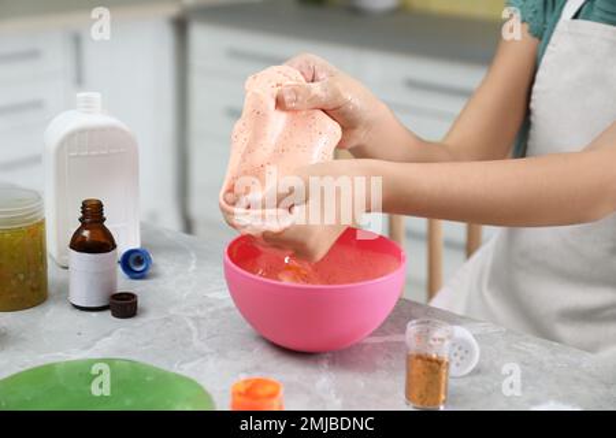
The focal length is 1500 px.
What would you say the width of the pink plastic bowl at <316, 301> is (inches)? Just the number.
5.5
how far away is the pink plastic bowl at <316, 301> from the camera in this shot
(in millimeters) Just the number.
1268
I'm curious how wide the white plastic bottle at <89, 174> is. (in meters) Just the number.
0.090
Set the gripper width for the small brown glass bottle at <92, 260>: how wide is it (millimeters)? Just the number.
44
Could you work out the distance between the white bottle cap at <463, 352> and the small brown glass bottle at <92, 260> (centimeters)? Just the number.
35.4
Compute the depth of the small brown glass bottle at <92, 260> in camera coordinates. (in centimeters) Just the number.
138.7
